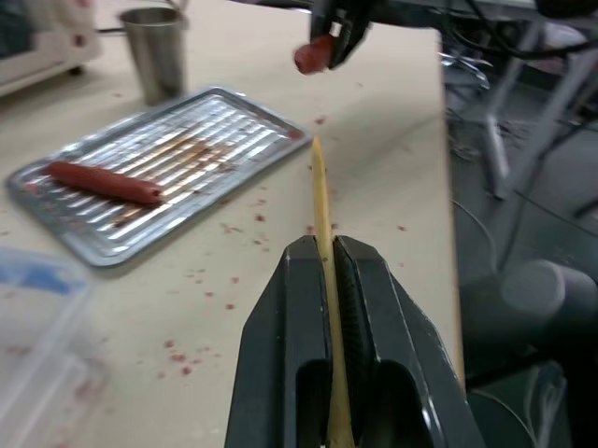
Tell me the distance between the slim red-orange sausage located at (x=94, y=179) and the wooden skewer located at (x=339, y=419).
About 10.7 in
I'm about to grab the slim red-orange sausage located at (x=94, y=179). How wide is it?
About 0.7 in
